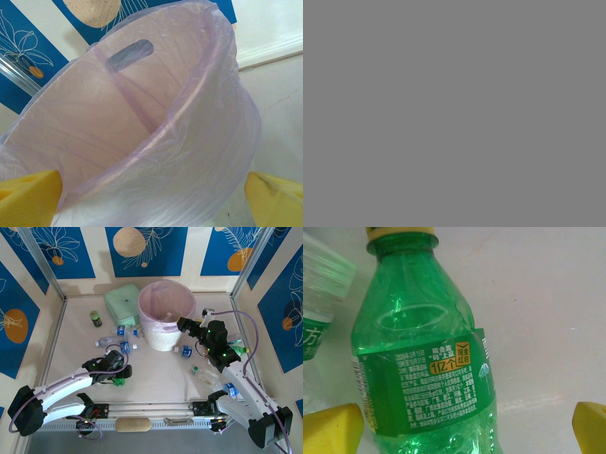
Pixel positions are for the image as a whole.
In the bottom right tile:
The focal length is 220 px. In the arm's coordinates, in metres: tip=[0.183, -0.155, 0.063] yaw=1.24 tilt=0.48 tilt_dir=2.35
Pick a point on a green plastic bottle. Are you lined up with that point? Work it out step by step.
Green plastic bottle: at (424, 388)
Going straight down, the gripper lands at: (467, 414)
Offset right in the picture ≈ -0.018 m
Offset up in the picture ≈ 0.015 m
Picture right, in the arm's axes = (cos(yaw), sin(yaw)) = (cos(1.24), sin(1.24)) = (0.325, 0.946)
Picture up, in the arm's axes = (-sin(yaw), cos(yaw)) = (-0.946, 0.325)
Move = offset right × picture right + offset up × picture up = -0.018 × (0.325, 0.946) + 0.015 × (-0.946, 0.325) = (-0.020, -0.012) m
Target = tip + move = (0.183, -0.155) + (-0.020, -0.012) = (0.163, -0.167) m
Distance to move = √((-0.020)² + (-0.012)²) = 0.023 m
Lined up (within 0.02 m)? 0.023 ≥ 0.02, so no
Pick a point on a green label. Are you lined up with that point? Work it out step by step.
Green label: at (304, 335)
Going straight down, the gripper lands at: (467, 414)
Offset right in the picture ≈ -0.065 m
Offset up in the picture ≈ 0.034 m
Picture right, in the arm's axes = (cos(yaw), sin(yaw)) = (cos(1.24), sin(1.24)) = (0.325, 0.946)
Picture up, in the arm's axes = (-sin(yaw), cos(yaw)) = (-0.946, 0.325)
Move = offset right × picture right + offset up × picture up = -0.065 × (0.325, 0.946) + 0.034 × (-0.946, 0.325) = (-0.053, -0.050) m
Target = tip + move = (0.183, -0.155) + (-0.053, -0.050) = (0.130, -0.205) m
Distance to move = √((-0.053)² + (-0.050)²) = 0.073 m
Lined up (within 0.02 m)? 0.073 ≥ 0.02, so no
